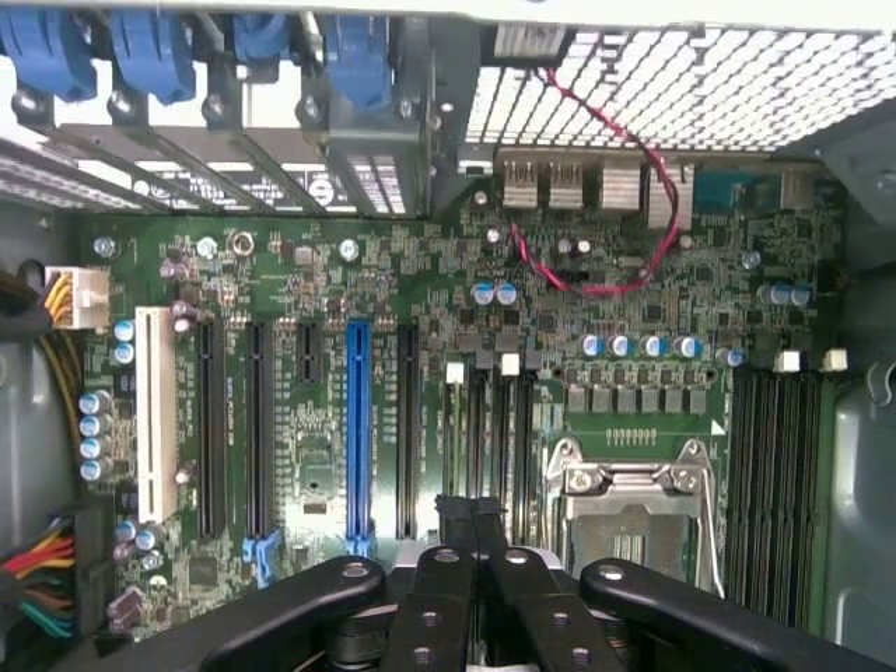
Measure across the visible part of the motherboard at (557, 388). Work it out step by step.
Actual size ≈ 29.5 cm
Edges: (97, 428), (821, 366)
Size in the image = √((821 - 97)² + (428 - 366)²) = 727 px
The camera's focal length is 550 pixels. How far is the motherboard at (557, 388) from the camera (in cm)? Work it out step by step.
Distance from the camera = focal length · actual size / size in the image = 550 · 29.5 / 727 = 22.3 cm
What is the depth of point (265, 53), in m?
0.11
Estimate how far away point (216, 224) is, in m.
0.23
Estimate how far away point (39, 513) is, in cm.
21.1
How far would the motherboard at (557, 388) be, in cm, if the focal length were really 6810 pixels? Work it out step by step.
Distance from the camera = focal length · actual size / size in the image = 6810 · 29.5 / 727 = 276.3 cm
